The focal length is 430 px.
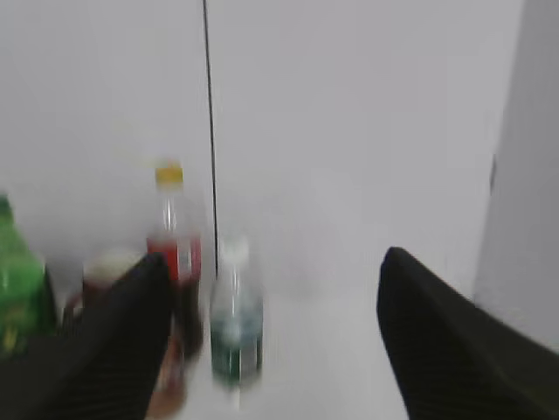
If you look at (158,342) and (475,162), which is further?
(475,162)

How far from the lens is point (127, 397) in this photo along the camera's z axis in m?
0.088

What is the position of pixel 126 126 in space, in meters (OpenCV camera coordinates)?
(-0.204, -0.089, 0.567)

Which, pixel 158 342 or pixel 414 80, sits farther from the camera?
pixel 414 80

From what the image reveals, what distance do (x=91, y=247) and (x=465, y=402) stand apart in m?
0.625

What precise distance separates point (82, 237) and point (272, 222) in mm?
270

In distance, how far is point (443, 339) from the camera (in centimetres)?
7.9

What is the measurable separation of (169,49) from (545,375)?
549 millimetres

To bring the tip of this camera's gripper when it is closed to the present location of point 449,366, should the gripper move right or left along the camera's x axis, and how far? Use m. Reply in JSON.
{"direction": "right", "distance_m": 0.031}

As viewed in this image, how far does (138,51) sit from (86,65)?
0.220 ft

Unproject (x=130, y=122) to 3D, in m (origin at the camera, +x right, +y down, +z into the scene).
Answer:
(-0.198, -0.093, 0.565)

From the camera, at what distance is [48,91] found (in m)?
0.548

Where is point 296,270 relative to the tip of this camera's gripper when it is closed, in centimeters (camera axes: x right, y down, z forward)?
(2.4, 8.9, 51.8)

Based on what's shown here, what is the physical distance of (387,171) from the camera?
1.971 ft

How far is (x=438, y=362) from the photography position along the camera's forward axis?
0.265 feet

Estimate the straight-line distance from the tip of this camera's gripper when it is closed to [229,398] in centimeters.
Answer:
46.3

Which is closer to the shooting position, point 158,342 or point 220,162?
point 158,342

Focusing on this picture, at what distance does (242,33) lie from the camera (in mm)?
534

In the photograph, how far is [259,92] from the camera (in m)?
0.558

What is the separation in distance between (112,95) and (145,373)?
0.519 m

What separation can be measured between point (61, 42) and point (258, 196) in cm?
31.1

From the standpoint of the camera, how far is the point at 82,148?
572 mm

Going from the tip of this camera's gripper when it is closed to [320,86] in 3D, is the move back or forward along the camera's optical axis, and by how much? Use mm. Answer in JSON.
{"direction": "forward", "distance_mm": 439}

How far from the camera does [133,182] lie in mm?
591

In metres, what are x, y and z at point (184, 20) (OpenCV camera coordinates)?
(-0.119, -0.213, 0.530)
